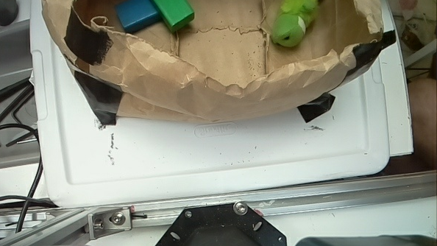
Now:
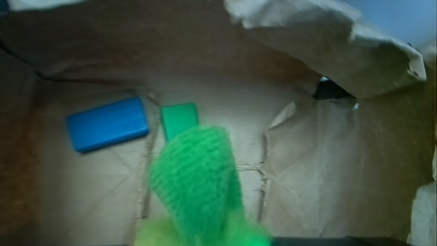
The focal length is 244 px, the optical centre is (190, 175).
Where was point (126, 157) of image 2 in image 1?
[160, 33]
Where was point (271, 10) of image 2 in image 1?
out of view
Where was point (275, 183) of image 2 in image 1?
[273, 36]
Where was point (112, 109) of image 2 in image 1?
out of view
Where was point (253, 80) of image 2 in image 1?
out of view
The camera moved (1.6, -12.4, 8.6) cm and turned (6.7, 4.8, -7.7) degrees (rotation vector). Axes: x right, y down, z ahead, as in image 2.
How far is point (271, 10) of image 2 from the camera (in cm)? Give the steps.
In image 1: out of view, so can't triangulate
Estimated depth ≈ 10.2 cm
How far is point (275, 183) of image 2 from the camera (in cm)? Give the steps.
In image 1: (273, 36)
Lens distortion: too large to triangulate
Estimated depth ≈ 21.7 cm
